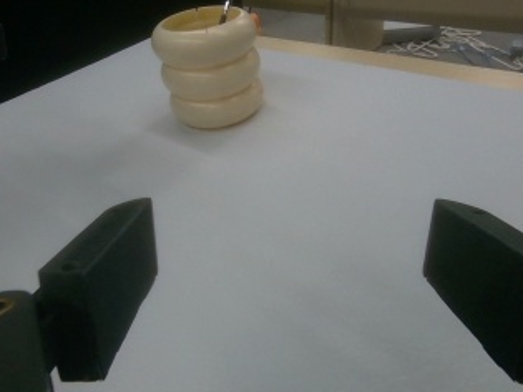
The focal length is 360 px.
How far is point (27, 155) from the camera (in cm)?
38.1
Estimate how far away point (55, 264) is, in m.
0.067
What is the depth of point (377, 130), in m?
0.348
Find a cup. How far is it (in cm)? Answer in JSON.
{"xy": [205, 49], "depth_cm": 32.3}
